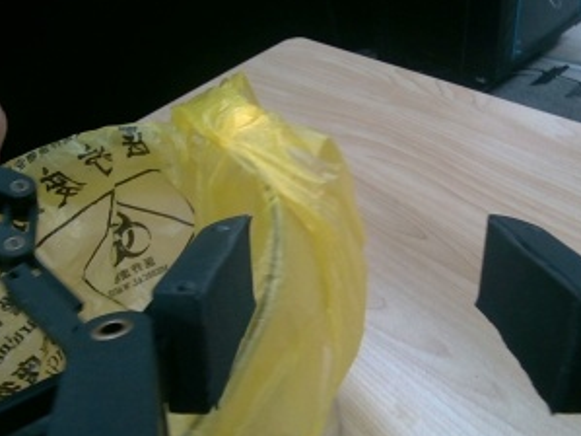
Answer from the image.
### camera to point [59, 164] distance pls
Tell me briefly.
The estimated depth of point [59, 164] from the camera is 202 millimeters.

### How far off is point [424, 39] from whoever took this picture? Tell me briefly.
The distance from the camera to point [424, 39] is 1367 millimeters.

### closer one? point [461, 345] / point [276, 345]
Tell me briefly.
Checking point [461, 345] against point [276, 345], the one with less depth is point [276, 345].

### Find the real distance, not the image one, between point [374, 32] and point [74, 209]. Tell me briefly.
Straight-line distance, point [374, 32] to point [74, 209]: 1476 millimeters.

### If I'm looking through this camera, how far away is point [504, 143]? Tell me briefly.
From where the picture was taken, point [504, 143] is about 353 millimeters away.

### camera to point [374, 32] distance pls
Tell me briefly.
The camera sees point [374, 32] at a depth of 1470 millimeters.

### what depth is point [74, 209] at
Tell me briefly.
Along the camera's viewing axis, point [74, 209] is 207 millimeters out.

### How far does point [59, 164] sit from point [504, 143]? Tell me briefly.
Point [59, 164] lies at a distance from point [504, 143] of about 331 millimeters.

